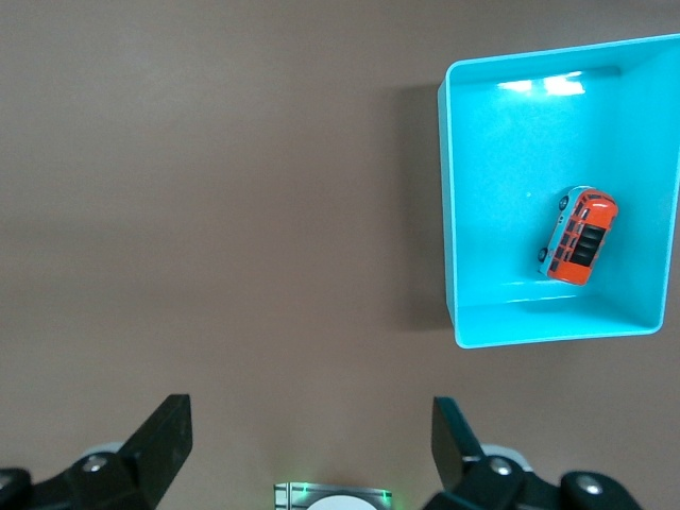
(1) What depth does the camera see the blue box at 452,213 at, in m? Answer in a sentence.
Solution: That's 0.453 m.
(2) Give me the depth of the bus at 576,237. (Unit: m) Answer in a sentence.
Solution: It's 0.503 m away.
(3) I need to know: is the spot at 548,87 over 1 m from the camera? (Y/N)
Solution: N
